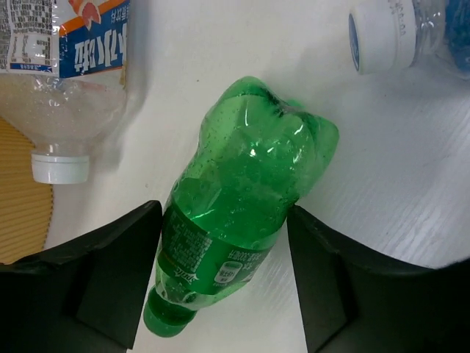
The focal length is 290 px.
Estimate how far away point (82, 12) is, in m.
0.14
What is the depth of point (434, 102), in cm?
14.7
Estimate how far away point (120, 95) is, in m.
0.17
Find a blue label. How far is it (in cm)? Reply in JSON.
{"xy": [92, 49], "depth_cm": 14.8}
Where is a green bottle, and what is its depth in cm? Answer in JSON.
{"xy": [265, 150], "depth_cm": 11.9}
